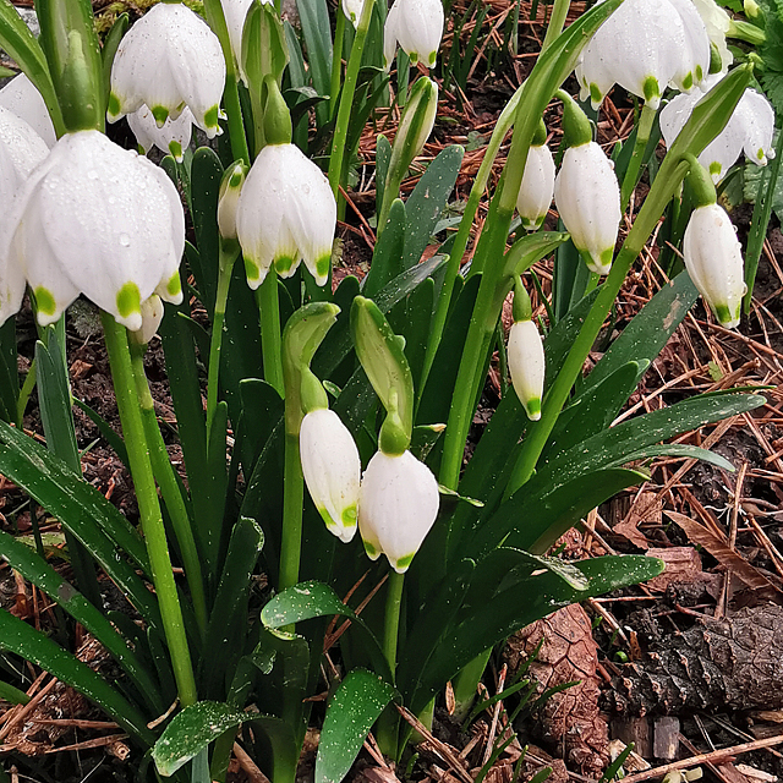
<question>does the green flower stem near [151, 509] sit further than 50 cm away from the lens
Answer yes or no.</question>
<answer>No.</answer>
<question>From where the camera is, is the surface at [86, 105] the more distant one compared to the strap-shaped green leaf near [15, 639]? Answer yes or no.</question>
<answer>No.</answer>
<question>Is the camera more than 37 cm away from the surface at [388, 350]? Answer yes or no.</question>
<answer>No.</answer>
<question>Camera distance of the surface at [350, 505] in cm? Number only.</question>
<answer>26</answer>
